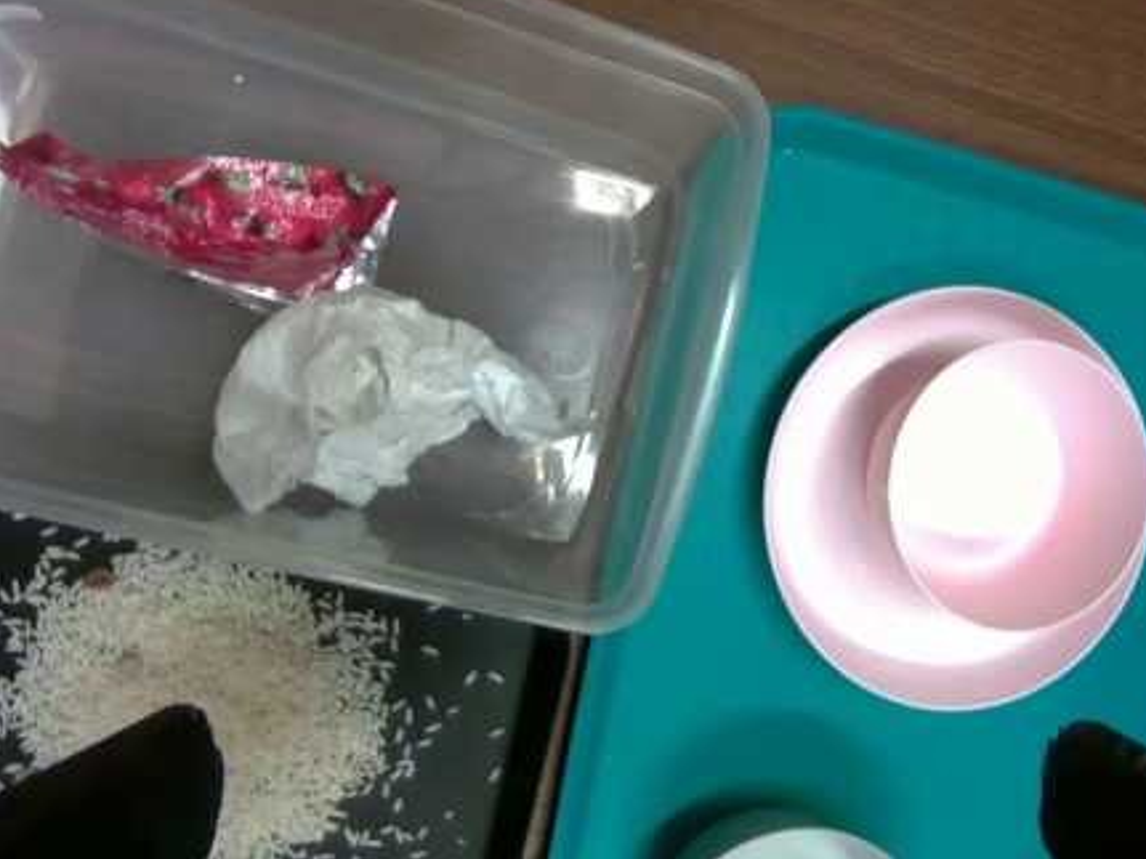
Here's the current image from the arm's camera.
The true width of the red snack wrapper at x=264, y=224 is 4.3 centimetres.
